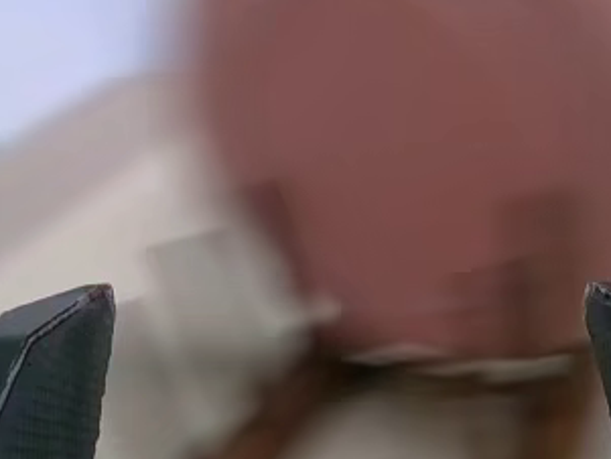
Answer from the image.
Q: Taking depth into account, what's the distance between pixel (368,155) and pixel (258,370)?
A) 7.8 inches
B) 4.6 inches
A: B
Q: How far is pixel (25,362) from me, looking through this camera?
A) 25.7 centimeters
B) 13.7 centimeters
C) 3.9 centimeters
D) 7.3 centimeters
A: D
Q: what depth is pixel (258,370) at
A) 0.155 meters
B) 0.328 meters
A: B
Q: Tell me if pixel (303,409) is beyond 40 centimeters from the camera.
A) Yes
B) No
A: B
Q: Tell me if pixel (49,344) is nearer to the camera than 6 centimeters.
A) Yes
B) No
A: B
